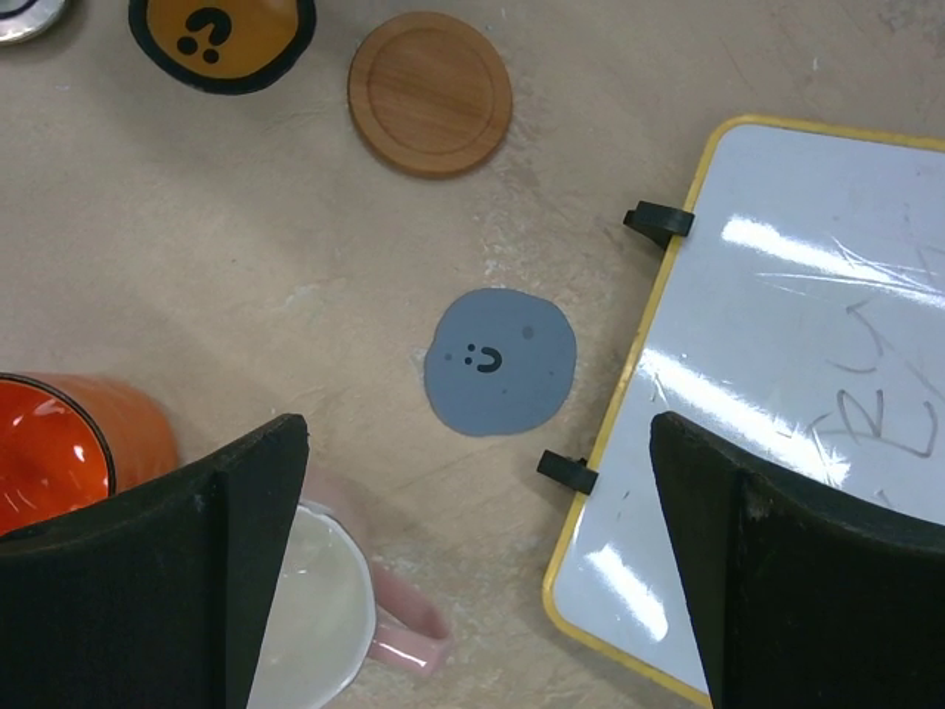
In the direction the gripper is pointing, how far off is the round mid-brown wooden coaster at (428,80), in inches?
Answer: about 9.3 inches
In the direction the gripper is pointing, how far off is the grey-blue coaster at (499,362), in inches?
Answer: about 4.8 inches
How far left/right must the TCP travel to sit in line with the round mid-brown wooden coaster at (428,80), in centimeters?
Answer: 2.8 centimeters left
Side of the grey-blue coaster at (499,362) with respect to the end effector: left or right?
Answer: right
